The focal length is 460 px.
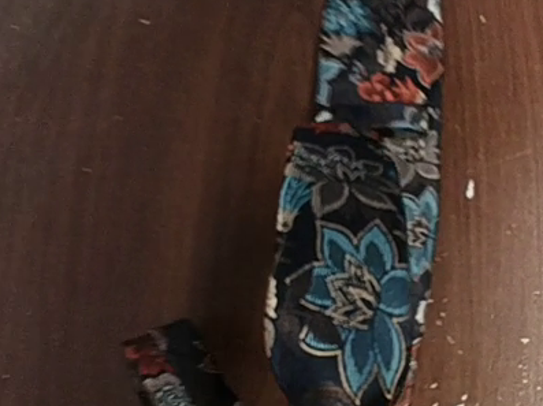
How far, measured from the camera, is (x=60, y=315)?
257 millimetres

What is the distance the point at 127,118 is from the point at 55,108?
0.230 feet

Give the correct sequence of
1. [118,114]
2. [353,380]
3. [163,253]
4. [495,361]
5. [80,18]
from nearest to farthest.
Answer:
[353,380], [495,361], [163,253], [118,114], [80,18]

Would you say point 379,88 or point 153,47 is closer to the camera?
point 379,88

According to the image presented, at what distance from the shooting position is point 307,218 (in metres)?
0.094

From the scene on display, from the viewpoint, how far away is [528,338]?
0.181 meters

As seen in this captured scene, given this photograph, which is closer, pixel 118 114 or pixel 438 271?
pixel 438 271

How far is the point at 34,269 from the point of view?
27.1 cm

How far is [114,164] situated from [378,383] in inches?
8.95

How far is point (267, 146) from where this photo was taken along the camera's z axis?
24.1 centimetres

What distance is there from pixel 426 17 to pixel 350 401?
0.687 ft

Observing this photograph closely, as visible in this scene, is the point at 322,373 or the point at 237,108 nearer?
the point at 322,373

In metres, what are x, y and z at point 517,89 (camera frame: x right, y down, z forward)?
(0.126, -0.060, 0.209)

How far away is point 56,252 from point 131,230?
0.060m

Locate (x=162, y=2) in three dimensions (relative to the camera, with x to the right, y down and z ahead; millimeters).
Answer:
(-78, -138, 293)

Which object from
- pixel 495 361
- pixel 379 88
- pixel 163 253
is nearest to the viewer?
pixel 495 361

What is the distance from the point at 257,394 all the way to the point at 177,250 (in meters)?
0.086

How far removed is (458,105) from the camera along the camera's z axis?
21.7cm

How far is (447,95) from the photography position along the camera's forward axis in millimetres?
220

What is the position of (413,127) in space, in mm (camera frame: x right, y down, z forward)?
(68, -36, 211)

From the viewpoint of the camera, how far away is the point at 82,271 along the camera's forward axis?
25.9cm

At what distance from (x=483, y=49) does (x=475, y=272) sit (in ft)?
0.394

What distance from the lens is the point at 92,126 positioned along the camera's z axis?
11.13 inches
